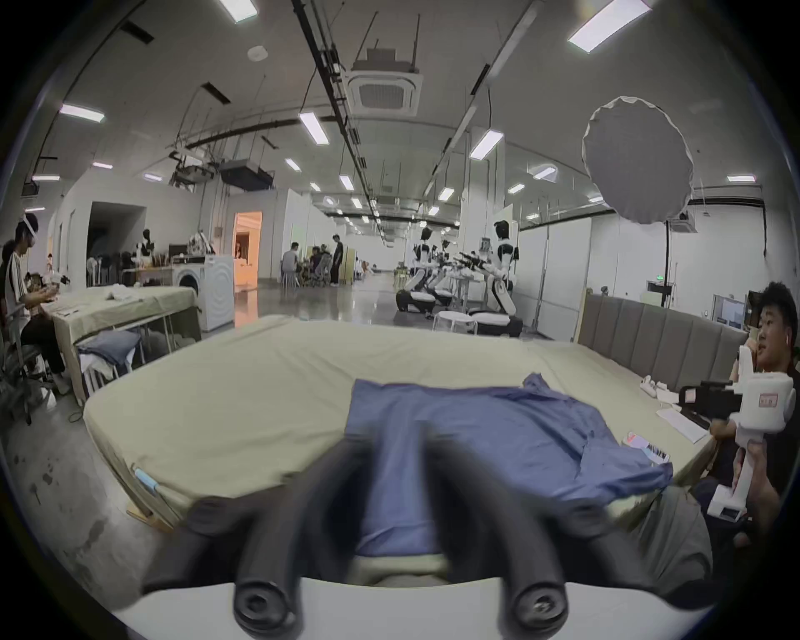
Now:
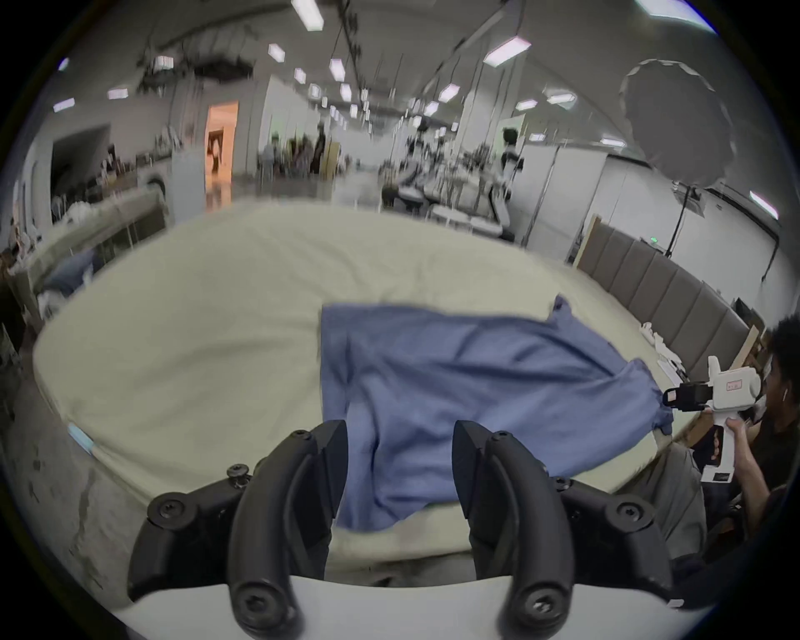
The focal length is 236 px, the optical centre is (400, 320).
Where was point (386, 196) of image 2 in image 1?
[400, 302]
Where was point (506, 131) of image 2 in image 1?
[498, 225]
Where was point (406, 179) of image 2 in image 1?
[416, 285]
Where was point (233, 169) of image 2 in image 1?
[259, 274]
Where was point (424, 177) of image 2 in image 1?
[434, 279]
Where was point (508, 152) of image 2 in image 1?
[503, 245]
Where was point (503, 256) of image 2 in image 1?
[499, 349]
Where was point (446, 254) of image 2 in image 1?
[442, 362]
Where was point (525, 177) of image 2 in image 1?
[525, 261]
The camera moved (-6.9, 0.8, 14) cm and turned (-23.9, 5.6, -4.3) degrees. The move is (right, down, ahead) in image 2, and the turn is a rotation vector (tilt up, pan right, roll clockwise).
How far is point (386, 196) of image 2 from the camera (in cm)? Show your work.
Same point in image 1: (400, 302)
Lens distortion: too large to triangulate
Estimated depth ~ 358.0 cm
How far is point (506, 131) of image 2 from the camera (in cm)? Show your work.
Same point in image 1: (498, 225)
Lens distortion: too large to triangulate
Estimated depth ~ 194.6 cm
